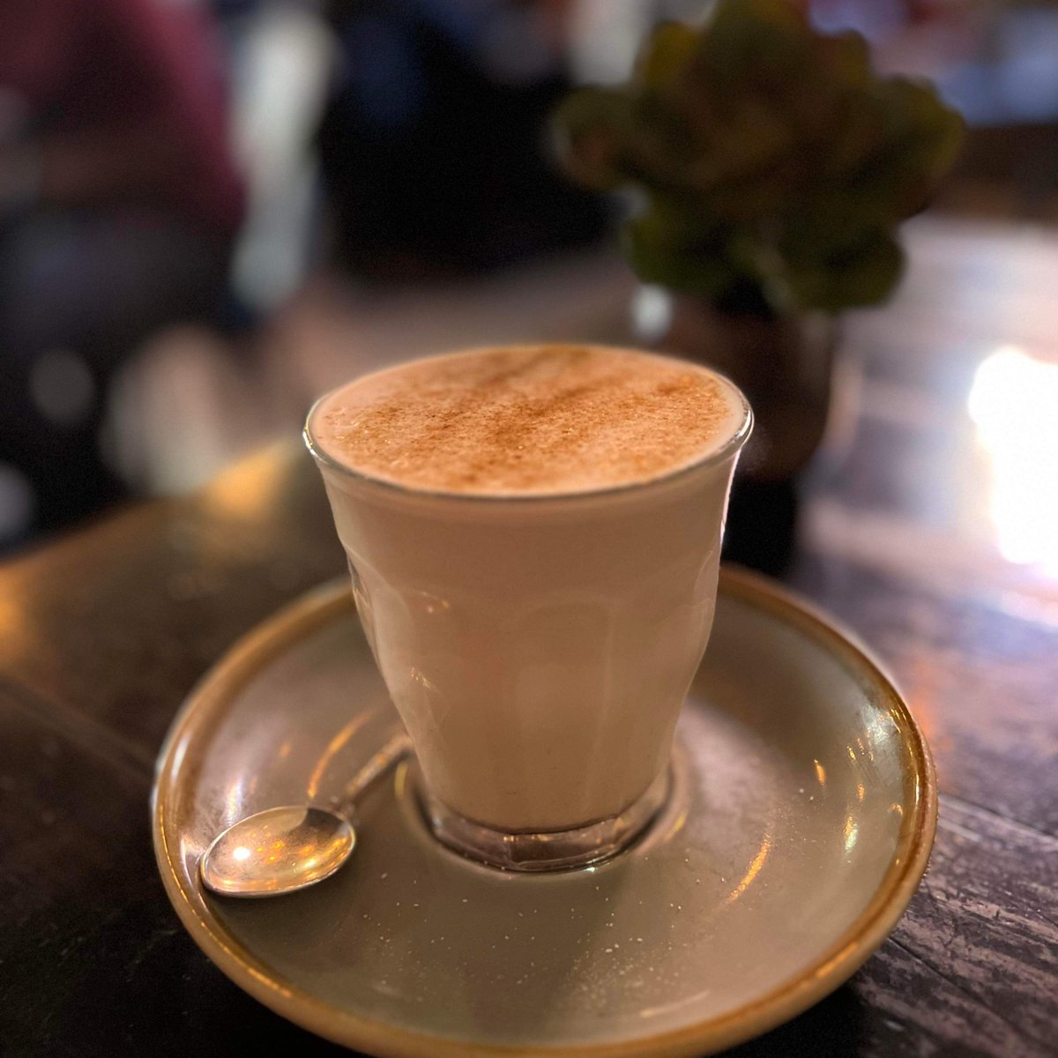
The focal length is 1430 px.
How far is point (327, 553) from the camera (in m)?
0.413
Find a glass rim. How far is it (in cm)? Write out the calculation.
Position in the image: (540, 497)
Opposite edges: (321, 465), (746, 440)
Span in the image = √((746 − 321)² + (465 − 440)²) = 426 px
True span ≈ 7.7 cm
Distance = focal length × true span ÷ span in the image = 1430 × 7.7 ÷ 426 = 25.8 cm
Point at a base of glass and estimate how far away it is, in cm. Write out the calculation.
Position in the image: (547, 840)
Opposite edges: (439, 840), (644, 827)
Span in the image = √((644 − 439)² + (840 − 827)²) = 205 px
True span ≈ 4.3 cm
Distance = focal length × true span ÷ span in the image = 1430 × 4.3 ÷ 205 = 30.0 cm
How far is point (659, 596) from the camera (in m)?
0.276
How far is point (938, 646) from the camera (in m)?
0.353
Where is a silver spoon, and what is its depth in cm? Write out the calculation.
Position in the image: (290, 840)
Opposite edges: (212, 890), (408, 749)
Span in the image = √((408 − 212)² + (890 − 749)²) = 241 px
True span ≈ 4.8 cm
Distance = focal length × true span ÷ span in the image = 1430 × 4.8 ÷ 241 = 28.5 cm
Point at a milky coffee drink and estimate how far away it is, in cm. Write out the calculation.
Position in the image: (534, 569)
Opposite edges: (522, 349), (543, 857)
Span in the image = √((543 − 522)² + (857 − 349)²) = 508 px
True span ≈ 9.9 cm
Distance = focal length × true span ÷ span in the image = 1430 × 9.9 ÷ 508 = 27.9 cm
